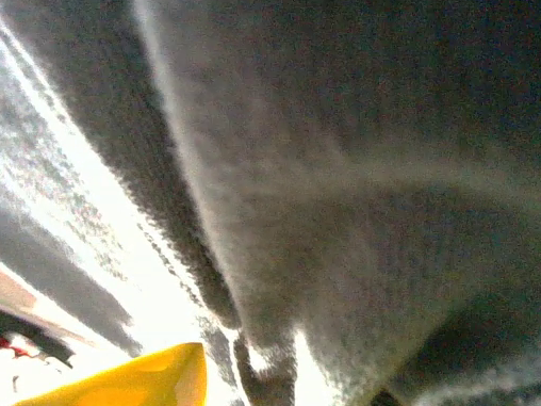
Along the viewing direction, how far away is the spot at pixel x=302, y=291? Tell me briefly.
Estimated at 7.4 cm.
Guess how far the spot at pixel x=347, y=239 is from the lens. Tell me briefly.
About 6.4 cm.
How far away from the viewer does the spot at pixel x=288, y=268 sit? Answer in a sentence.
That's 7.3 cm.
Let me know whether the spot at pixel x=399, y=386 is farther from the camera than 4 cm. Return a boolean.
True
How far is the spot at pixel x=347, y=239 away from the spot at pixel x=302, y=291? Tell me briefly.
Somewhere around 1.6 cm.
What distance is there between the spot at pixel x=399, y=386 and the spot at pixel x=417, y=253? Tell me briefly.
Around 2.6 cm.
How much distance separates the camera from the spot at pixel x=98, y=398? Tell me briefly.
Close to 7.1 cm.
